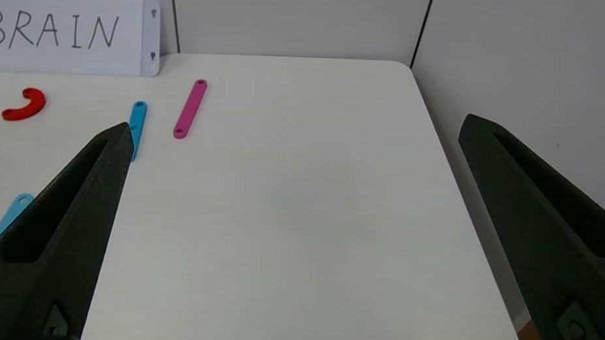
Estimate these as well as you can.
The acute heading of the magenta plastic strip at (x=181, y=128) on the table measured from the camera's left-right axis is 84°.
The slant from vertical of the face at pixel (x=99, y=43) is 35°.
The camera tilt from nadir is 43°.
